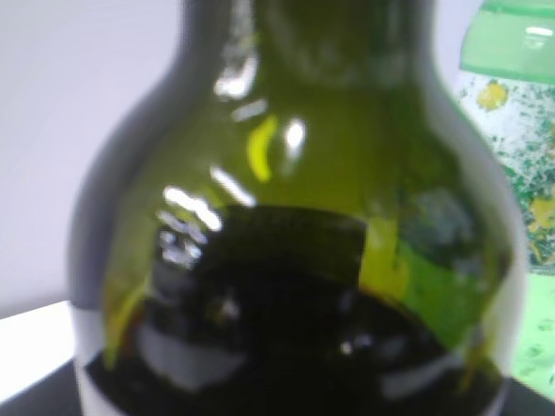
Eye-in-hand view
Please estimate how far the bottle @ (512, 75) lies ahead of the gripper tips along its pointing axis.
(a) 7.0 cm (b) 4.2 cm
=> (b)
For pointing straight at the bottle @ (512, 75), is the needed shift up or down in the camera frame?
(a) up (b) down
=> (a)
Operator check: the bottle @ (512, 75) left or right of TCP?
(a) right (b) left
=> (a)
